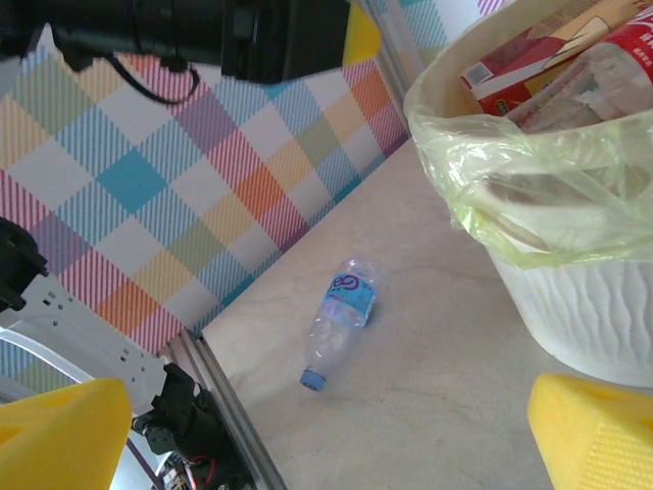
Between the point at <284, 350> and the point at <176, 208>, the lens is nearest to the point at <284, 350>.
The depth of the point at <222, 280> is 34.0 inches.
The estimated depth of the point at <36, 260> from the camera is 15.8 inches.
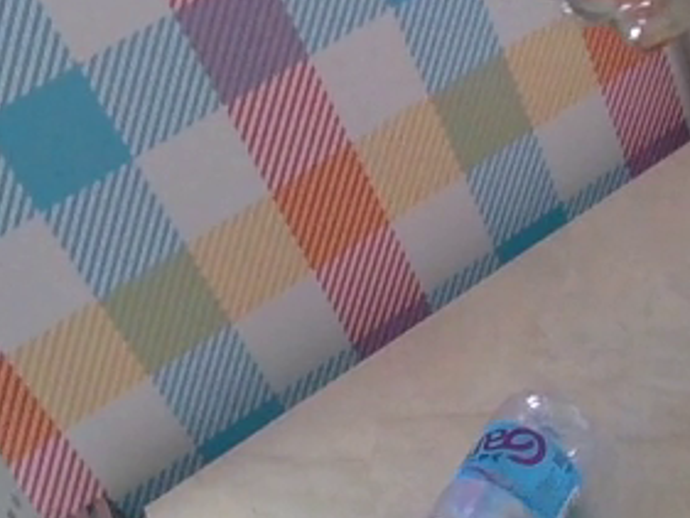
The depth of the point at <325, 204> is 34.6 inches.
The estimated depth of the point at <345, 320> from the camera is 36.1 inches.
